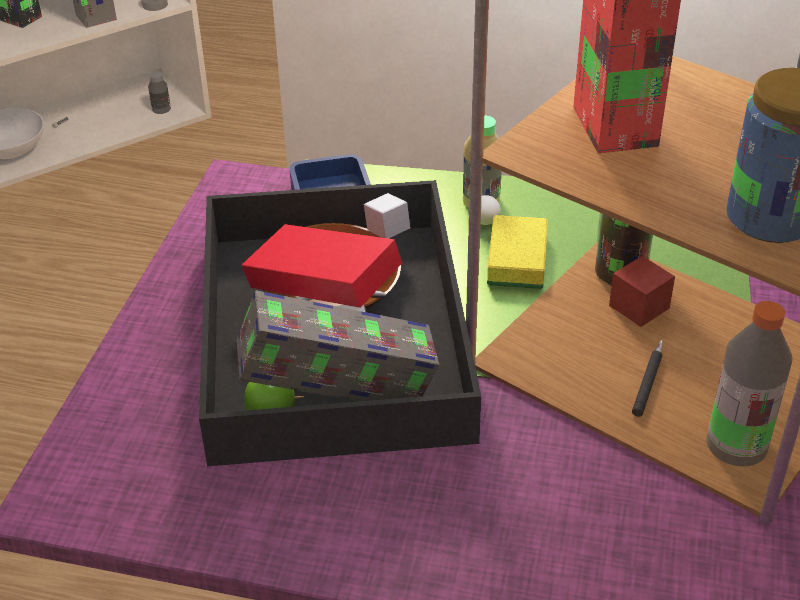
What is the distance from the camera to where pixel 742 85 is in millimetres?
1349

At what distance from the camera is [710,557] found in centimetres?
123.9

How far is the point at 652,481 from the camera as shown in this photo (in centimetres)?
131.5

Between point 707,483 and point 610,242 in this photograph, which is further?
point 610,242

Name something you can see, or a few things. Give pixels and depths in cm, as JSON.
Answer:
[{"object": "block", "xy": [387, 216], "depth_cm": 154.4}, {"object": "box", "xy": [323, 265], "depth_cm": 143.0}]

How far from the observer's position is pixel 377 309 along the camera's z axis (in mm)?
1525

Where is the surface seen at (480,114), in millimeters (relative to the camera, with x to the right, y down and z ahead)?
(80, -184, 1214)

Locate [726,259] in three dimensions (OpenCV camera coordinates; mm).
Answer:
(299, -37, 1121)

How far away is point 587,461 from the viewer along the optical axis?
1.34 meters

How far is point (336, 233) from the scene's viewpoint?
1.48 metres

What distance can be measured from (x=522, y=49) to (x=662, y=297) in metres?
0.61

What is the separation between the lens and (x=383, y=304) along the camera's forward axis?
1532 mm

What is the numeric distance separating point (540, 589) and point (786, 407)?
38.1 centimetres

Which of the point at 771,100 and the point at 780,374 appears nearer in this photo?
the point at 771,100

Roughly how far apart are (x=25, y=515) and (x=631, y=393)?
681 mm

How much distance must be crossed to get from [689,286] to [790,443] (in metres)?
0.39

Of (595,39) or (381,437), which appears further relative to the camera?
(381,437)

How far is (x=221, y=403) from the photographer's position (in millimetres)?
1405
